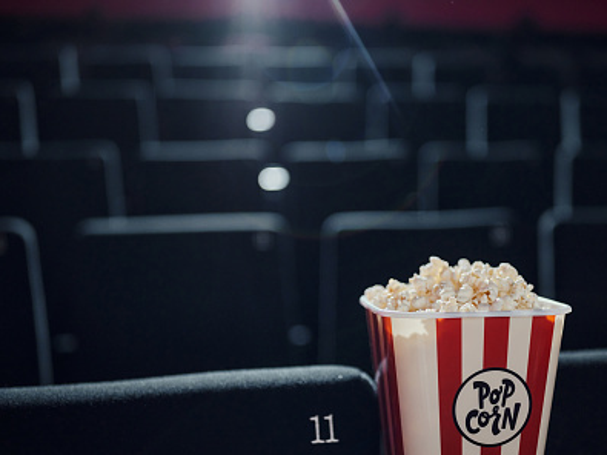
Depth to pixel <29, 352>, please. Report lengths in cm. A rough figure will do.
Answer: 182
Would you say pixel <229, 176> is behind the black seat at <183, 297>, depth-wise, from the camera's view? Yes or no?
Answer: Yes
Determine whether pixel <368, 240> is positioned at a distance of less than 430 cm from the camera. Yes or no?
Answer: Yes
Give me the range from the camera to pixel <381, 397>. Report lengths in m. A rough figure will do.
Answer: 1.26
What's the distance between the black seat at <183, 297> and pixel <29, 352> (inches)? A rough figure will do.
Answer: 13
